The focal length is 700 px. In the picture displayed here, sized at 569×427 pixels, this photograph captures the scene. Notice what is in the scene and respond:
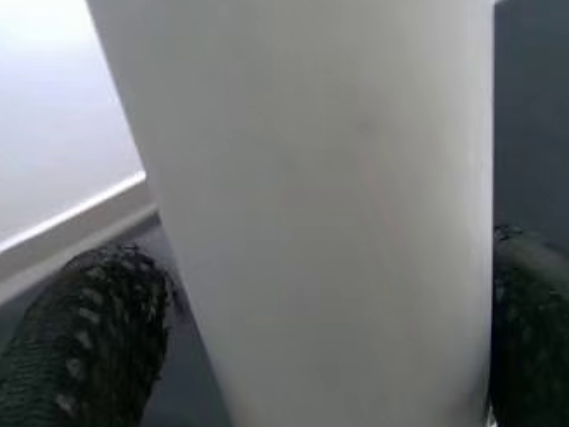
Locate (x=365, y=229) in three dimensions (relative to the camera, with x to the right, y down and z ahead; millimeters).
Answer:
(8, 2, 65)

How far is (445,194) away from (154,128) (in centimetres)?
2.9

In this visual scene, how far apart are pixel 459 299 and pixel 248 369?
0.079ft

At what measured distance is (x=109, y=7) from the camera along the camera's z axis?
0.06m

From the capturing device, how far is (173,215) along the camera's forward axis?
0.234 feet

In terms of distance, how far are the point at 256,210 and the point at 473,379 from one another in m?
0.03

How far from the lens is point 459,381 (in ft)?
0.25

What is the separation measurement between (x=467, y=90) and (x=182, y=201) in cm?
2.9

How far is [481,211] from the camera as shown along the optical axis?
0.07m

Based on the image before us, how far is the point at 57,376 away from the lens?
0.07 metres

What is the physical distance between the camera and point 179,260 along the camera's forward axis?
7.5 centimetres

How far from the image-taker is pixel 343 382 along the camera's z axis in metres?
0.07

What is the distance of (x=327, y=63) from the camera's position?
0.06m

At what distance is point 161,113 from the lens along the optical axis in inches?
2.59

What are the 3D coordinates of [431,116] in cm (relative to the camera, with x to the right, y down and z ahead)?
(1.3, -0.9, 6.3)

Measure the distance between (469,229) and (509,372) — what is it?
2.2 cm

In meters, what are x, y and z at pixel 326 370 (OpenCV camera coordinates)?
(0.004, 0.017, 0.072)
